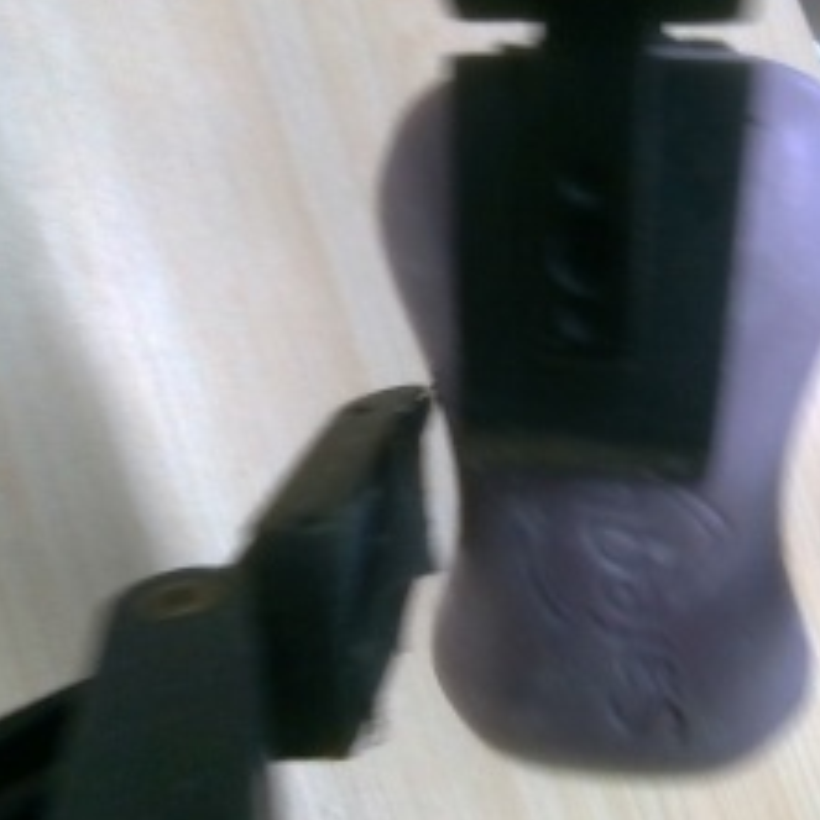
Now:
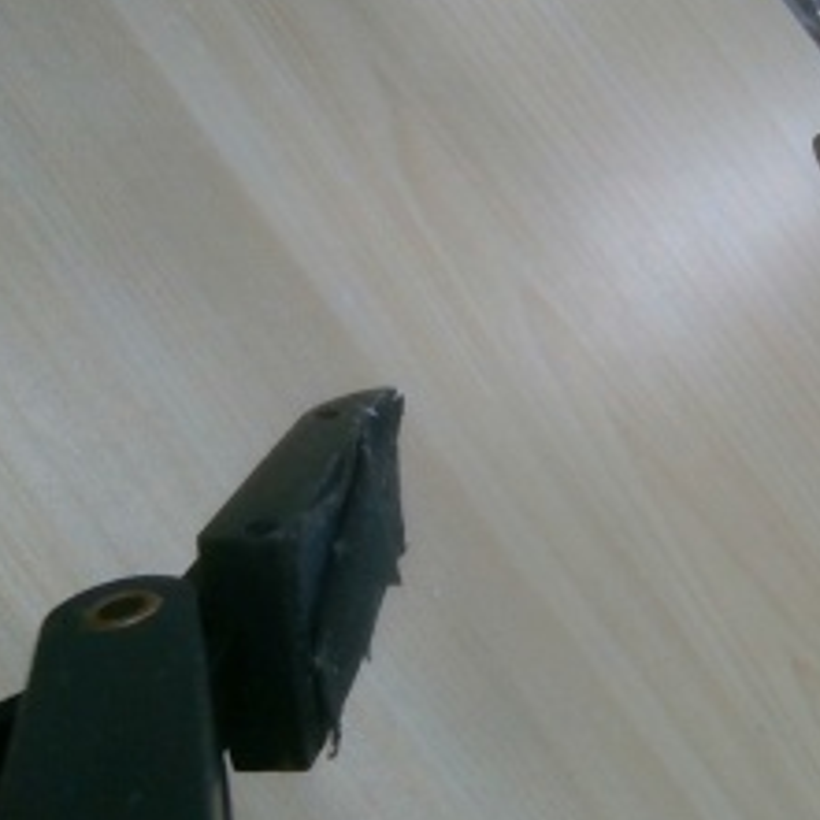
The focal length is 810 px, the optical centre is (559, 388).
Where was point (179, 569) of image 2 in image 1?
hidden
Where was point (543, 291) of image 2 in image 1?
hidden
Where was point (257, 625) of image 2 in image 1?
on the gripper
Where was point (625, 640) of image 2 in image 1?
out of view
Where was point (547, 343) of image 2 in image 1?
hidden
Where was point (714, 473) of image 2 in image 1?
hidden
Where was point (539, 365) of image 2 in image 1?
hidden
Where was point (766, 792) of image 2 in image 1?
out of view
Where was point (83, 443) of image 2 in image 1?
hidden
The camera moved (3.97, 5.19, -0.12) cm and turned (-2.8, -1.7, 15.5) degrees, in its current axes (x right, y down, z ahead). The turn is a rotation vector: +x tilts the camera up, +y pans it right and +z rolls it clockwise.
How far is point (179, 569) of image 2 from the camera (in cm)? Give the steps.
In image 1: hidden, so can't triangulate
Depth ≈ 16.5 cm
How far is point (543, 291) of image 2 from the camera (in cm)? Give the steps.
In image 1: hidden, so can't triangulate
Depth ≈ 26.5 cm
